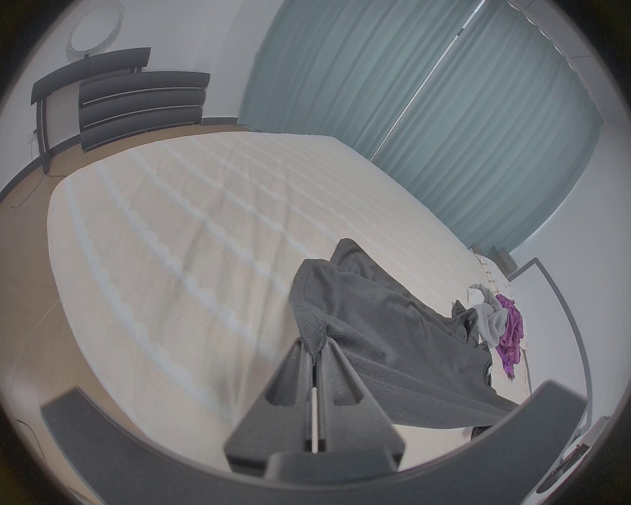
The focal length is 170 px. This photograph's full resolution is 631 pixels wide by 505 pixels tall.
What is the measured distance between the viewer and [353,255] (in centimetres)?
30.6

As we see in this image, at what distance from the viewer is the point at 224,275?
0.617 feet

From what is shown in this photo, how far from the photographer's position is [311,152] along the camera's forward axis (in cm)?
63.3

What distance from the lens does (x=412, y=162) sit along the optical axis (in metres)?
1.222

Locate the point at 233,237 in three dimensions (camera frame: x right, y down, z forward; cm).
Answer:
(-11.4, -2.1, 22.5)

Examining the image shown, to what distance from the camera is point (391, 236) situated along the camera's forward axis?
45.6 centimetres

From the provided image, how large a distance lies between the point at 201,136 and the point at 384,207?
2.066 ft

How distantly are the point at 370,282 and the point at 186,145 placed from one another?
0.503 metres

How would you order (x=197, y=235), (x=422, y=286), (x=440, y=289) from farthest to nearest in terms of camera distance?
(x=440, y=289)
(x=422, y=286)
(x=197, y=235)

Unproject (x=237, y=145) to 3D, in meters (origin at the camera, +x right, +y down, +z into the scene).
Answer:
(-0.219, -0.302, 0.407)

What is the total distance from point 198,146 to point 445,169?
1648 millimetres

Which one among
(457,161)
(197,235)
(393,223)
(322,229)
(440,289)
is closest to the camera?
(197,235)

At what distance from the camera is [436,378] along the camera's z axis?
20.0 centimetres

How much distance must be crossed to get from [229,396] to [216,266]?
0.142 meters

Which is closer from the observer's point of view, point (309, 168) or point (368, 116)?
point (309, 168)

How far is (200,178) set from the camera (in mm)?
266

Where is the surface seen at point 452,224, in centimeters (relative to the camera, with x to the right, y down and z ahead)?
(128.4, -26.4, 132.2)

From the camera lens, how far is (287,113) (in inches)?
55.45

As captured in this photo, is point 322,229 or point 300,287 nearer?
point 300,287

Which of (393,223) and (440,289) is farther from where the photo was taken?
(393,223)

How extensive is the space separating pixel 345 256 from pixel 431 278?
0.316 metres

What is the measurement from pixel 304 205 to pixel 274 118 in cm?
177.6

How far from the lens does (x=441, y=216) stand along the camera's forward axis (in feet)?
4.378
